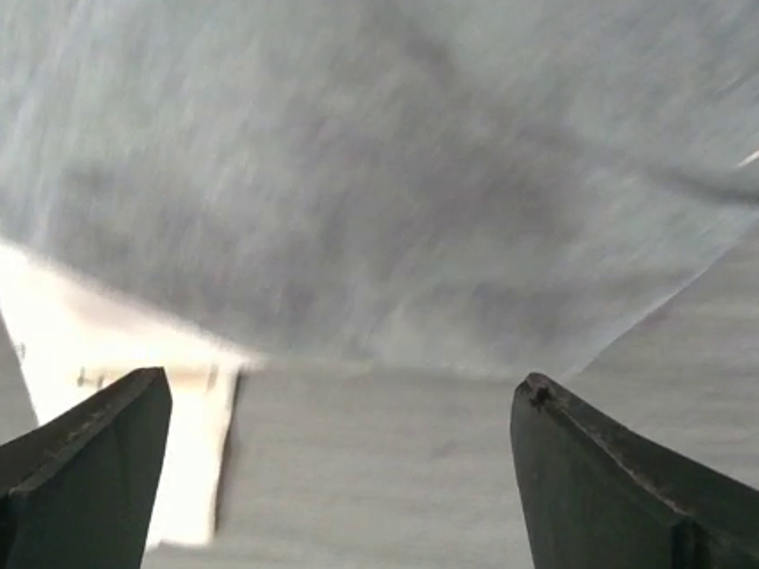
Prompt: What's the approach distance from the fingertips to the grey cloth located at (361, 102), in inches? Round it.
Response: 3 in along the approach axis.

